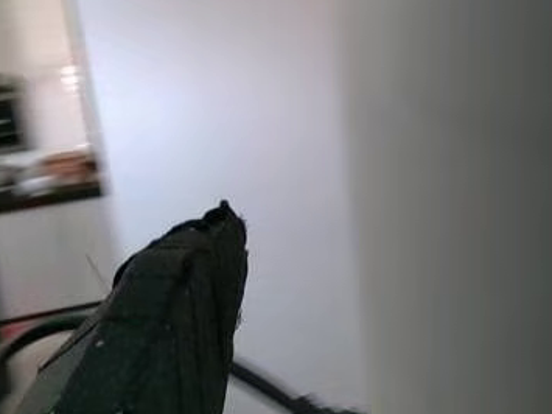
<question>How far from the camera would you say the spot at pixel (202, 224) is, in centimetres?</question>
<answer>9.0 centimetres</answer>
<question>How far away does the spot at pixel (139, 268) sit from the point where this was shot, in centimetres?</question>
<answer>7.8 centimetres</answer>
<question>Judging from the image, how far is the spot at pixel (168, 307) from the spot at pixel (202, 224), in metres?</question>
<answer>0.016 metres</answer>
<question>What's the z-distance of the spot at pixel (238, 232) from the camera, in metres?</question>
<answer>0.094 metres</answer>
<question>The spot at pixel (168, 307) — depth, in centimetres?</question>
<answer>7.7 centimetres</answer>
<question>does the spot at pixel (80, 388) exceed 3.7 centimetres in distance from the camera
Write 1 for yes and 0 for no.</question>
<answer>1</answer>
